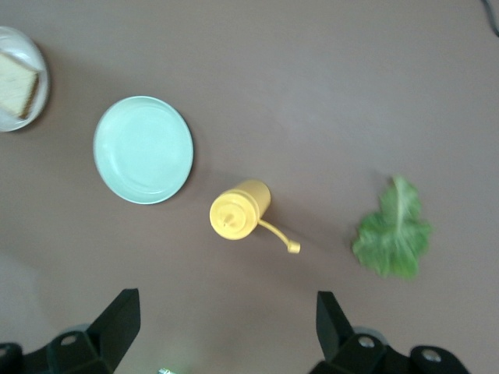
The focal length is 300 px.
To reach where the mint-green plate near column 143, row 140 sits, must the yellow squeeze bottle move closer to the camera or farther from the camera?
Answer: farther
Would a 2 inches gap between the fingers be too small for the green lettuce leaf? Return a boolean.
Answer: true
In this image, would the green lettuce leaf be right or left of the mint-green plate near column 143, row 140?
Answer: right
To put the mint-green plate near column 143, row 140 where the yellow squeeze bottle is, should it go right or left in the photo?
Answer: right
